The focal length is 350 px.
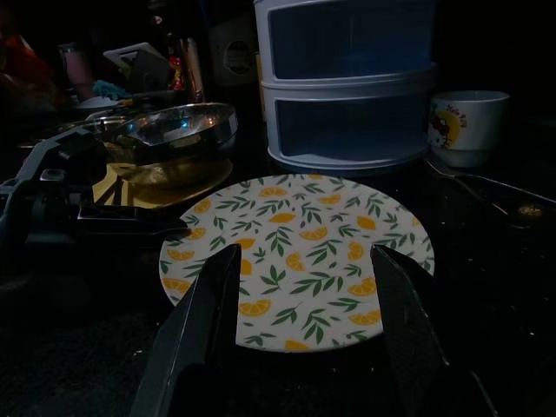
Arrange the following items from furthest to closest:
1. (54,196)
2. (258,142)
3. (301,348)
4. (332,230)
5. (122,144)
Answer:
(258,142) > (122,144) > (332,230) > (54,196) > (301,348)

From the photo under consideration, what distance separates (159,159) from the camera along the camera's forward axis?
0.365 m

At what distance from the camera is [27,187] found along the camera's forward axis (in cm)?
22.3

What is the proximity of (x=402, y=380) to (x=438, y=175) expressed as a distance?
365 mm

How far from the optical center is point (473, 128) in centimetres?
39.5

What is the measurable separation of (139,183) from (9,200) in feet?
0.600

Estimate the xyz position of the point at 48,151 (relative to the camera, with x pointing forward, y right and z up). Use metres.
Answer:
(0.266, -0.175, 0.033)

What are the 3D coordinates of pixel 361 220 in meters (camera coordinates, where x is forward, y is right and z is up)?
(0.289, 0.068, -0.020)

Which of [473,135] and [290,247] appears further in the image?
[473,135]

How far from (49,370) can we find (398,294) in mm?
206

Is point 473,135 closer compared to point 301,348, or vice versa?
point 301,348

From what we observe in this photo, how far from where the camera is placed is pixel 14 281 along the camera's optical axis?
0.269m

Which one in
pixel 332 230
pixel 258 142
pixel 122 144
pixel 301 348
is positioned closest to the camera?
pixel 301 348

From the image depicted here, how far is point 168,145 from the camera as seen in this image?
36.0 centimetres

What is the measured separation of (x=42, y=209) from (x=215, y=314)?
0.194 meters

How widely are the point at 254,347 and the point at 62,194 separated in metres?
0.160

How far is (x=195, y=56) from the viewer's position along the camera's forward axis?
67.1 cm

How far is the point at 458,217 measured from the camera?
1.044 ft

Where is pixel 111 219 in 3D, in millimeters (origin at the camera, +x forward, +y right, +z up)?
(240, -115, -16)

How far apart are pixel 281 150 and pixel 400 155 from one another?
15.0 centimetres

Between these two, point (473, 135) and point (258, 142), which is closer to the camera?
point (473, 135)

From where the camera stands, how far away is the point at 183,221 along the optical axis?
28.5 centimetres

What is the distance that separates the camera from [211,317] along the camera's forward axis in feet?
0.245
